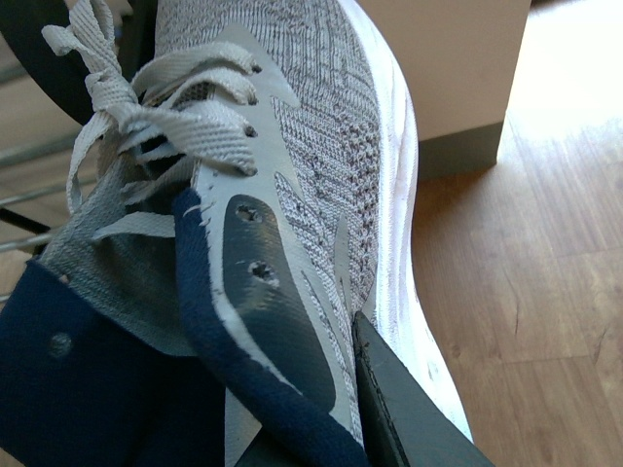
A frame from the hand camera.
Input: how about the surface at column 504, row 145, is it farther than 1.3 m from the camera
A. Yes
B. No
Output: B
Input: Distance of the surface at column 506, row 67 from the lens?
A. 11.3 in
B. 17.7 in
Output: B
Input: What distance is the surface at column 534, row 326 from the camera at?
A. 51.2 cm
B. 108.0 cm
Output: A
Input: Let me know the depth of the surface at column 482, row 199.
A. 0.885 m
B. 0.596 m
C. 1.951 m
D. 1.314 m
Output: B
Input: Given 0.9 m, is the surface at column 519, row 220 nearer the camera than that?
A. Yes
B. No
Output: A
